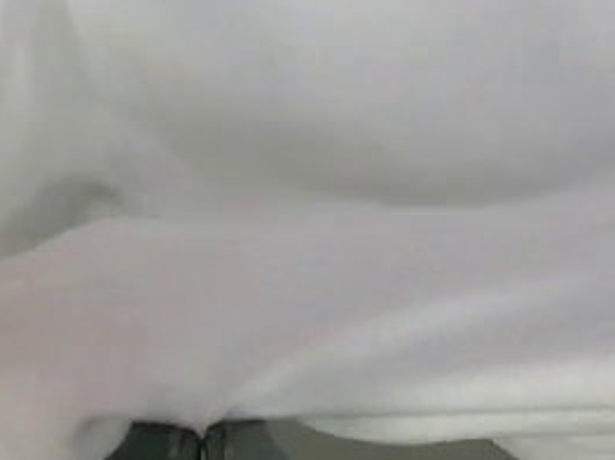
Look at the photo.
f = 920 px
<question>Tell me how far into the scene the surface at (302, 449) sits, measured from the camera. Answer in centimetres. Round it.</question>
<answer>about 31 centimetres</answer>
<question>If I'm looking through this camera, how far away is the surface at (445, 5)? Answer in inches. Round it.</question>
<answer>about 10 inches</answer>
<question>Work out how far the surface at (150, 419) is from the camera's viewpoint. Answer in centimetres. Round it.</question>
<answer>about 12 centimetres</answer>
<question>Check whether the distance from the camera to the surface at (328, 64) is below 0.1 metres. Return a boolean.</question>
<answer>false</answer>
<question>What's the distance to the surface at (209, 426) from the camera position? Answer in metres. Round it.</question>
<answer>about 0.11 metres</answer>
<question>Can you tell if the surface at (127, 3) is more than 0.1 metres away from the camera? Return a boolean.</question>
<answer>true</answer>
